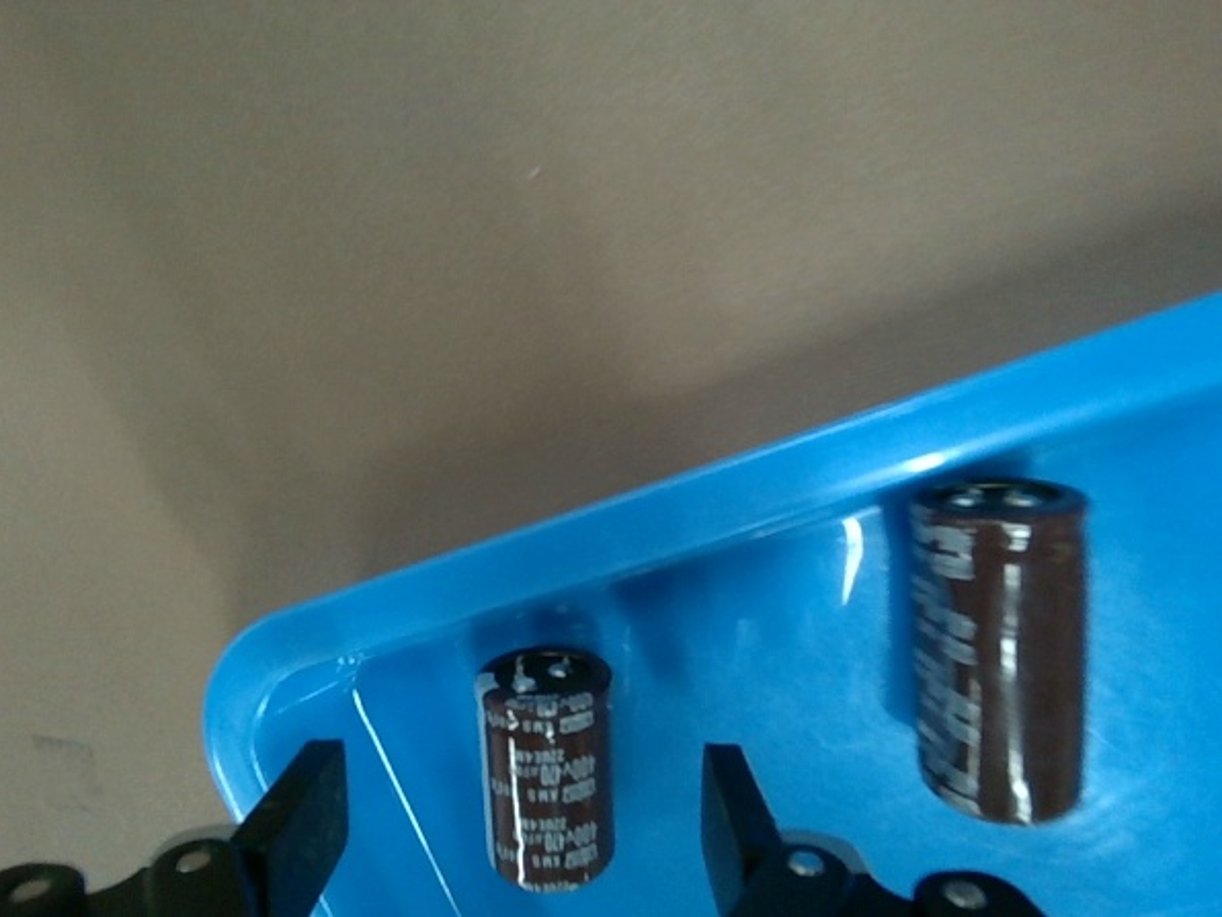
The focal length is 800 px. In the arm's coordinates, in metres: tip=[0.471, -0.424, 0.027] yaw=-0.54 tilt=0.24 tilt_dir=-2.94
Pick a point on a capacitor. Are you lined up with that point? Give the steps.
Capacitor: at (546, 764)
Spot straight below the gripper: (527, 789)
Error right in the image ≈ 0.004 m
Error up in the image ≈ 0.006 m
Image right, in the arm's axes = (cos(yaw), sin(yaw)) = (cos(-0.54), sin(-0.54)) = (0.858, -0.514)
Image up, in the arm's axes = (-sin(yaw), cos(yaw)) = (0.514, 0.858)
Move = error right × image right + error up × image up = 0.004 × (0.858, -0.514) + 0.006 × (0.514, 0.858) = (0.007, 0.003) m
Target = tip + move = (0.471, -0.424) + (0.007, 0.003) = (0.478, -0.421) m
Length of the move = √(0.007² + 0.003²) = 0.008 m
Lined up (within 0.02 m)? 0.008 < 0.02, so yes
